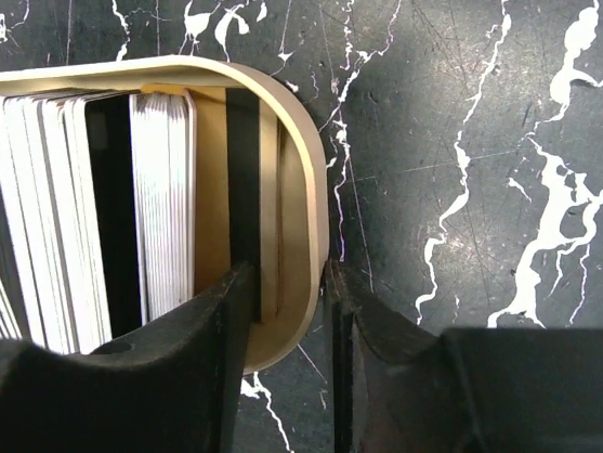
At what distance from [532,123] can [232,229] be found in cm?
11.3

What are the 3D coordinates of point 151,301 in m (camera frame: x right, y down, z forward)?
(-0.047, 0.023, 0.134)

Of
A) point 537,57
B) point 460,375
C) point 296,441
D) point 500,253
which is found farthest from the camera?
point 296,441

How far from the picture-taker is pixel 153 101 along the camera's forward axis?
4.63 inches

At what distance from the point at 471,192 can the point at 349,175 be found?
45mm

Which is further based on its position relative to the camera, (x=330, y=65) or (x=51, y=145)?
(x=330, y=65)

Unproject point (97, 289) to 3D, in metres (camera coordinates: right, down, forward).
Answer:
(-0.057, 0.018, 0.120)

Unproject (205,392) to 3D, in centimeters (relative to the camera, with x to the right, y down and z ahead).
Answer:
(-1.5, 2.6, 6.6)

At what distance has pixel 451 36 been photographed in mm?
137

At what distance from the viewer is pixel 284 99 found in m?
0.130

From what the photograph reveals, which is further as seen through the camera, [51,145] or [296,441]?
[296,441]

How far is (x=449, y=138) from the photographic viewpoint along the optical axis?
0.148 meters

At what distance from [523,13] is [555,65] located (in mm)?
20

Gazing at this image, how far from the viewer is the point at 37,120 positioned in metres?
0.104

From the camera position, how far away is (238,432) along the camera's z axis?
103 millimetres

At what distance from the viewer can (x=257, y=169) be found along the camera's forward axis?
15.4cm

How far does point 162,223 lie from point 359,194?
0.237 feet

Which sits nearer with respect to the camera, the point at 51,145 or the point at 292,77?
the point at 51,145

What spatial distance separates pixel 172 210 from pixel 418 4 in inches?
4.02

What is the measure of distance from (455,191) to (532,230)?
0.032 meters

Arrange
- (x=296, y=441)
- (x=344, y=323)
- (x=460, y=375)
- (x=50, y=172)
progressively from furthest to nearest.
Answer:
(x=296, y=441) → (x=50, y=172) → (x=344, y=323) → (x=460, y=375)

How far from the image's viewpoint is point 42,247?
11.8cm

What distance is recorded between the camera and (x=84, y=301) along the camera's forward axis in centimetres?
12.2
